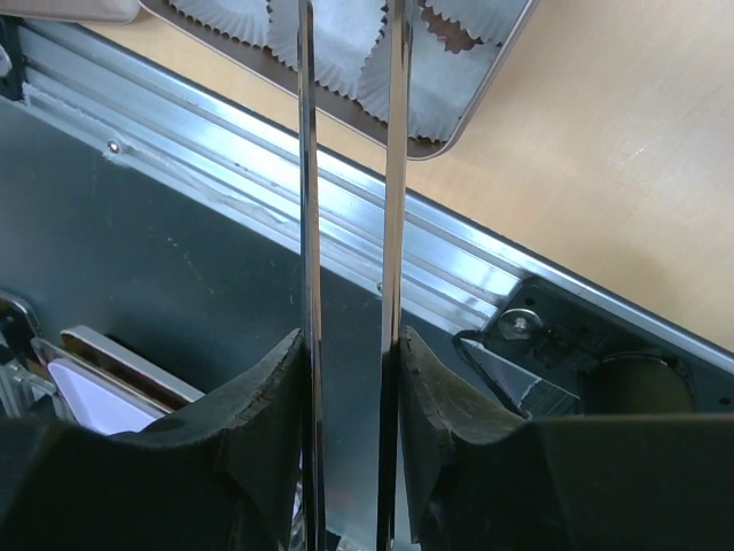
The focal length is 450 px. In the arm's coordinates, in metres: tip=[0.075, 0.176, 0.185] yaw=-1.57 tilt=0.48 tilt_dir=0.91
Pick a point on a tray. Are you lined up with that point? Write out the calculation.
Tray: pixel (258, 60)
Where the gripper would land: (460, 173)
Gap right in the image ≈ -0.105 m
Gap up in the image ≈ 0.063 m
Image right, in the arm's axes = (cos(yaw), sin(yaw)) = (cos(-1.57), sin(-1.57)) = (0.001, -1.000)
Image up, in the arm's axes = (-sin(yaw), cos(yaw)) = (1.000, 0.001)
Move = gap right · image right + gap up · image up = -0.105 · (0.001, -1.000) + 0.063 · (1.000, 0.001) = (0.063, 0.105) m
Target = tip + move = (0.075, 0.176) + (0.063, 0.105) = (0.138, 0.281) m
Distance to move = √(0.063² + 0.105²) = 0.122 m
Lined up (within 0.02 m)? 0.122 ≥ 0.02, so no
